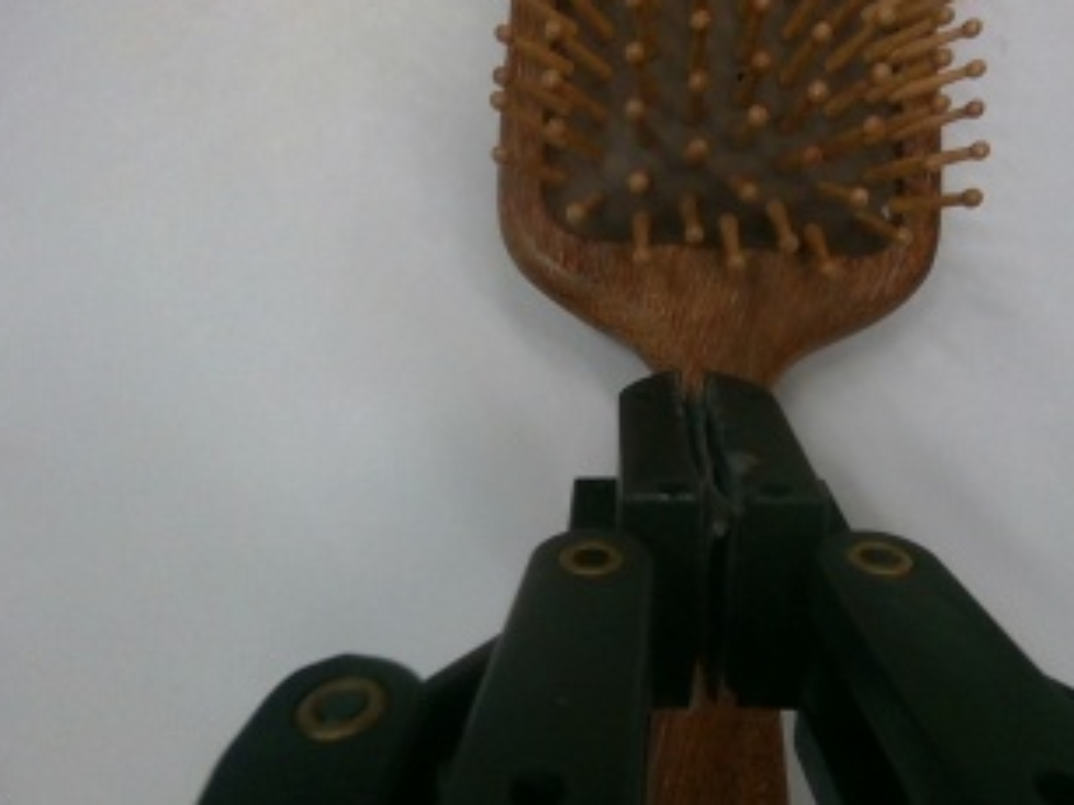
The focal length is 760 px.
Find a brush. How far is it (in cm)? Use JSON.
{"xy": [725, 110], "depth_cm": 11.2}
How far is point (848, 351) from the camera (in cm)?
15.0
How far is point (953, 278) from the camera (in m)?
0.154
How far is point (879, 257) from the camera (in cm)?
11.9
